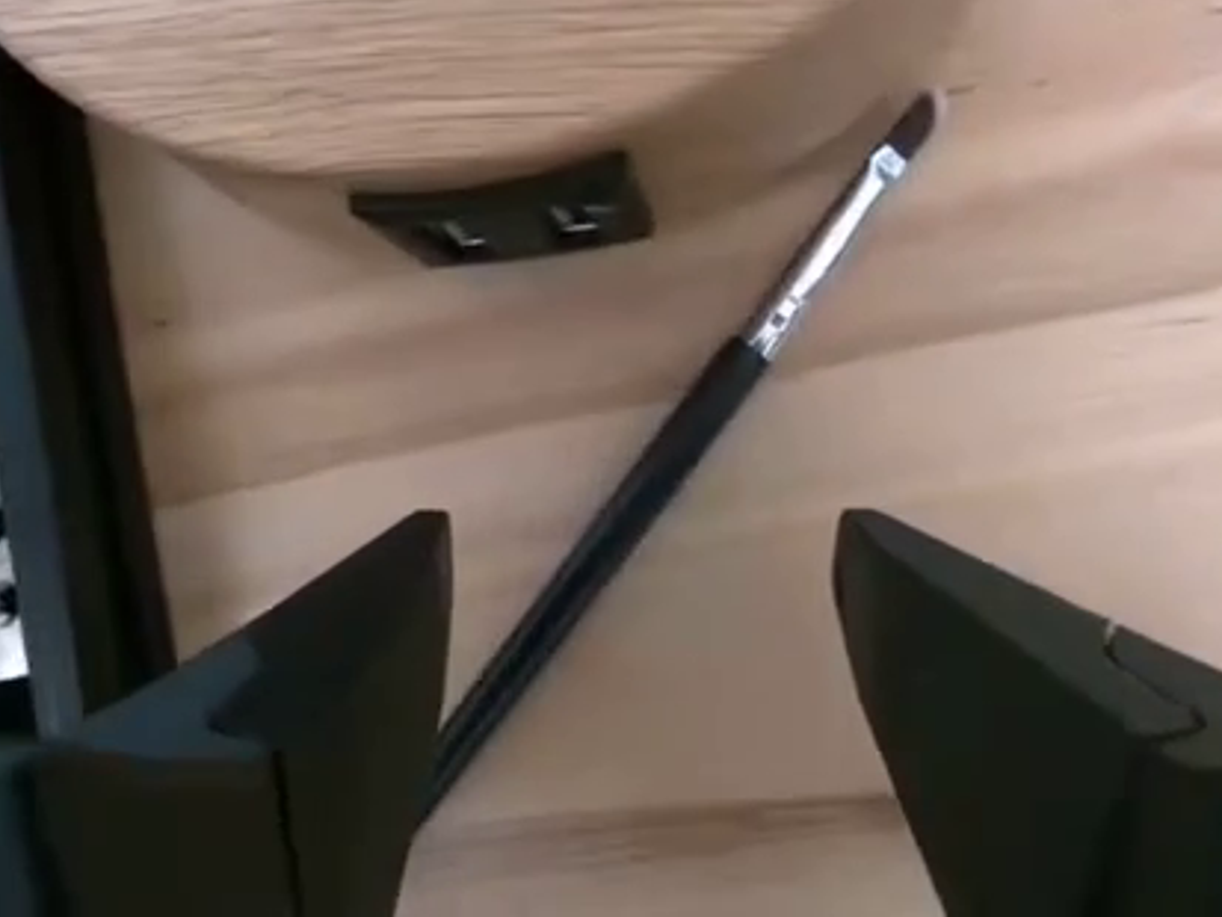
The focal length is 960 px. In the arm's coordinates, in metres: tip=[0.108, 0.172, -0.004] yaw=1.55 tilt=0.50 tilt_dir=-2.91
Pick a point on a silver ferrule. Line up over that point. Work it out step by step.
Silver ferrule: at (829, 241)
Where the gripper would land: (657, 555)
Offset right in the image ≈ 0.022 m
Offset up in the image ≈ 0.039 m
Image right, in the arm's axes = (cos(yaw), sin(yaw)) = (cos(1.55), sin(1.55)) = (0.021, 1.000)
Image up, in the arm's axes = (-sin(yaw), cos(yaw)) = (-1.000, 0.021)
Move = offset right * image right + offset up * image up = 0.022 * (0.021, 1.000) + 0.039 * (-1.000, 0.021) = (-0.039, 0.023) m
Target = tip + move = (0.108, 0.172) + (-0.039, 0.023) = (0.069, 0.195) m
Distance to move = sqrt((-0.039)^2 + 0.023^2) = 0.045 m
Lined up already (within 0.02 m)? 0.045 >= 0.02, so no
